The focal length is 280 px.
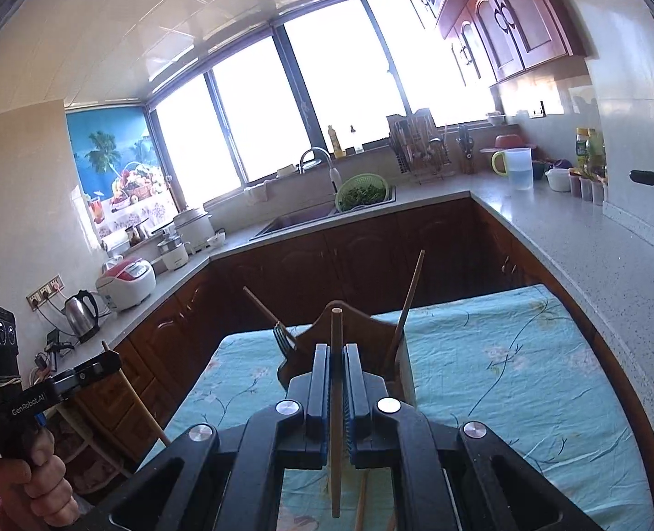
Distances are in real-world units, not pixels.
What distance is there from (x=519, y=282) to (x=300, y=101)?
1725 millimetres

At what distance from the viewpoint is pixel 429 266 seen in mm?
1283

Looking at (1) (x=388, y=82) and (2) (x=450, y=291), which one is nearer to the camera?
(2) (x=450, y=291)

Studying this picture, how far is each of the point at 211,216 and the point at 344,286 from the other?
126.3 centimetres

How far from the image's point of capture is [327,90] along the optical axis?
5.432 feet

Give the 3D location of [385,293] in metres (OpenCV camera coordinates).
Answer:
(0.292, 0.142, 1.398)

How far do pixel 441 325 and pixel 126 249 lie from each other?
1832mm

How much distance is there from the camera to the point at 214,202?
2.066 m

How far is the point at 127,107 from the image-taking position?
1.662 m

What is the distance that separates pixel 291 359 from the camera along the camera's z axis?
33.2 centimetres

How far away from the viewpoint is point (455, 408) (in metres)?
0.318

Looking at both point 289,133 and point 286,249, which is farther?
point 289,133

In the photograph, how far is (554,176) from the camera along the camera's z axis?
75.7cm

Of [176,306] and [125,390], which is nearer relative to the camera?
[125,390]

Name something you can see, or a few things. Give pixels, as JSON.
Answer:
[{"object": "slatted wooden utensil holder", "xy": [407, 368]}]

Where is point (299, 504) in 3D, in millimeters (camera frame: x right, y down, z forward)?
(-36, 294, 257)

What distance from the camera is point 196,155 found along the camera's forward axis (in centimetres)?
203.0

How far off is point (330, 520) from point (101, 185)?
217.1 cm
